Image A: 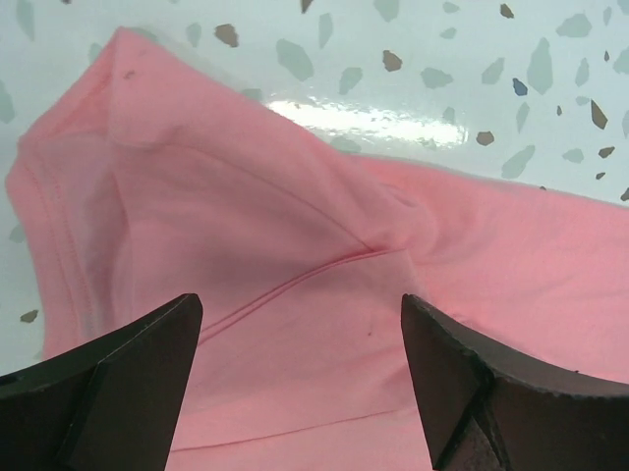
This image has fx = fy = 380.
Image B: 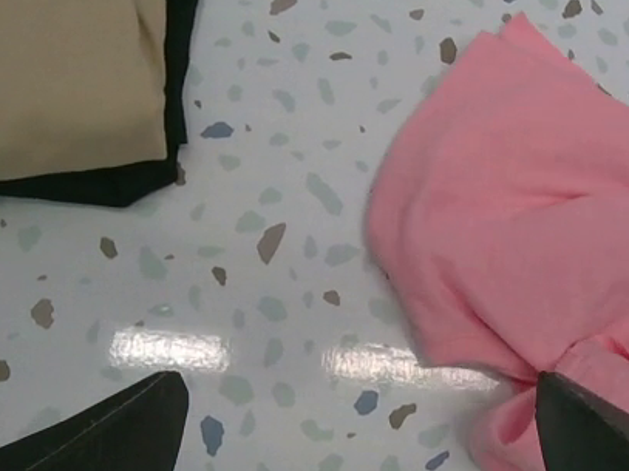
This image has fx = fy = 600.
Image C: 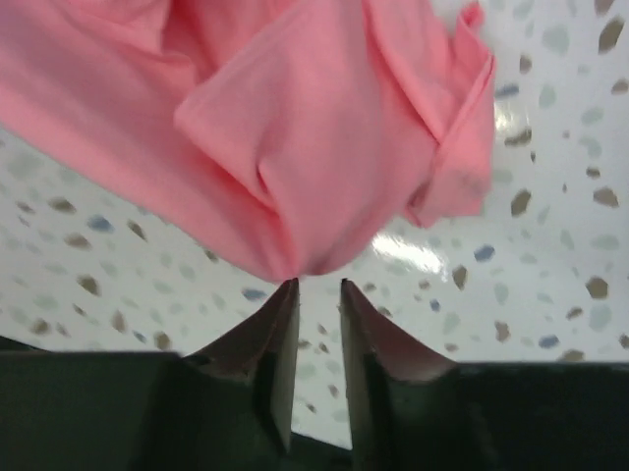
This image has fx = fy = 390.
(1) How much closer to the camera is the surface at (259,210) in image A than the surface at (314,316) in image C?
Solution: 0.14 meters.
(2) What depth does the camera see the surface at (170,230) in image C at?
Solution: 0.31 meters.
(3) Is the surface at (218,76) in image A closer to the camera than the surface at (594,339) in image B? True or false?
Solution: True.
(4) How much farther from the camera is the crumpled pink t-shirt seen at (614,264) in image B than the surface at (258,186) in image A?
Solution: 0.18 meters.
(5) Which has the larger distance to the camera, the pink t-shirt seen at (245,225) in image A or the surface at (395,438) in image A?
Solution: The surface at (395,438) in image A.
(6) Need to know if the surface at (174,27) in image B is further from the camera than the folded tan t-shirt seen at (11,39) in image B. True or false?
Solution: True.
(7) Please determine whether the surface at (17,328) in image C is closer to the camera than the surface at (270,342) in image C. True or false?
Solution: False.
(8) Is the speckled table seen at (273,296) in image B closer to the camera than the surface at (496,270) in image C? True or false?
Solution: False.
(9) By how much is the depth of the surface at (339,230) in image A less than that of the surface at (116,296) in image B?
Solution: 0.17 meters.
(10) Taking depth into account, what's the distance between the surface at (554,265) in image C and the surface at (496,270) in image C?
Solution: 0.05 meters.
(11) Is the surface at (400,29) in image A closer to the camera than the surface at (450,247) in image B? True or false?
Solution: True.
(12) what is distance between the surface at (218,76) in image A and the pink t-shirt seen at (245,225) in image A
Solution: 0.07 meters.
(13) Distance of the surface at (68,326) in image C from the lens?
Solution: 0.34 meters.
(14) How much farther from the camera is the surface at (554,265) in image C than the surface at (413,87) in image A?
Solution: 0.11 meters.
